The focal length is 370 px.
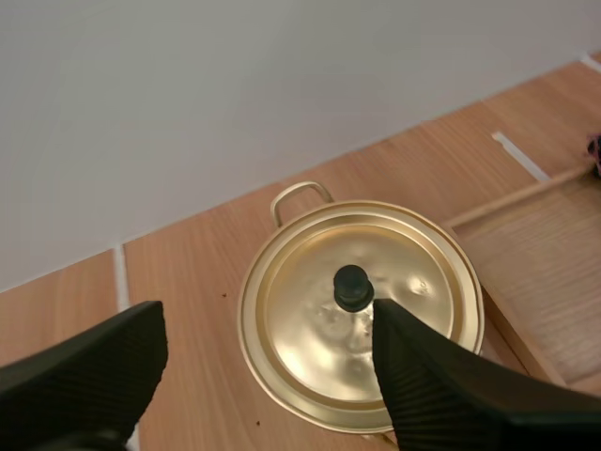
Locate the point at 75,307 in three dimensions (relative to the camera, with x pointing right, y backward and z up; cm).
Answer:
(-24.9, -38.9, -8.9)

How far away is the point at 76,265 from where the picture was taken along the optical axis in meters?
0.421

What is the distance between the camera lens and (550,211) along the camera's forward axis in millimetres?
336

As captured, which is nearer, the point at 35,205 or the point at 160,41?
the point at 160,41

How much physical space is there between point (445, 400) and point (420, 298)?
19.3 cm

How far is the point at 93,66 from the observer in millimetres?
270

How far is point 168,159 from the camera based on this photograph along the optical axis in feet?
1.173

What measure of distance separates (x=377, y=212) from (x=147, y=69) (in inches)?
8.42

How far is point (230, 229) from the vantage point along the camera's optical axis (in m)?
0.409

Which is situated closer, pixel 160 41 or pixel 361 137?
pixel 160 41

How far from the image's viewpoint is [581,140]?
38.5 centimetres

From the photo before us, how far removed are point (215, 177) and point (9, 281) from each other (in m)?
0.264

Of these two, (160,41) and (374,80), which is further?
(374,80)

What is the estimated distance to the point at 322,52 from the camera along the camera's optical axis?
0.326 m

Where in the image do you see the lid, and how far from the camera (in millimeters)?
[412,273], 263 millimeters

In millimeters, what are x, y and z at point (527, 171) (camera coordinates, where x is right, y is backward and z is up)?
(229, -377, 55)

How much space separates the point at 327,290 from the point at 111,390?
18.6cm

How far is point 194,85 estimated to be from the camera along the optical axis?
310 mm
